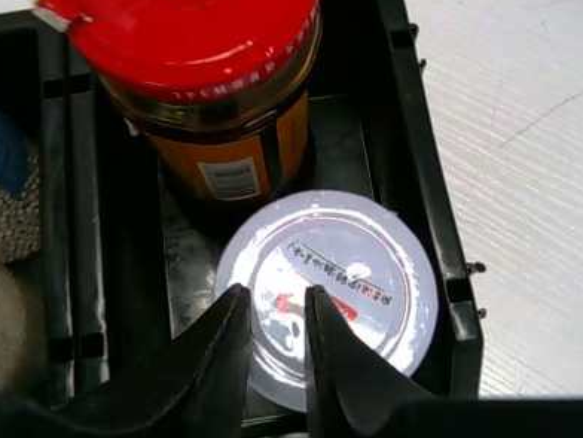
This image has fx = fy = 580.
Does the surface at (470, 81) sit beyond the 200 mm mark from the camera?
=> Yep.
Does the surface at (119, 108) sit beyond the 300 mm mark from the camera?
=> Nope.
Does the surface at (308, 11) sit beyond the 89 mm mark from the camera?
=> Yep.
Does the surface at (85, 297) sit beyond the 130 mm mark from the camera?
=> Yep.
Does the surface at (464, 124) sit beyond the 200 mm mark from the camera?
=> Yep.
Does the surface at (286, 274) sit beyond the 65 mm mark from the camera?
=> Yep.
